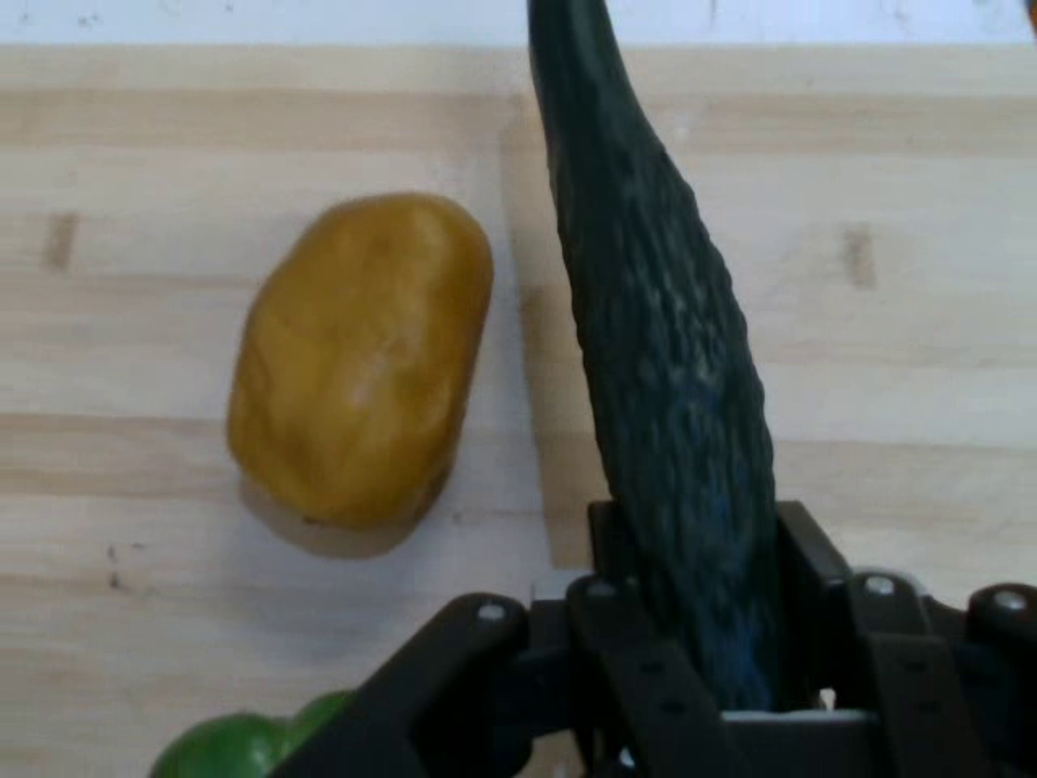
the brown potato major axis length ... 87 mm
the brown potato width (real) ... 58 mm
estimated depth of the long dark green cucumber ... 166 mm
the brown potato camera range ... 234 mm
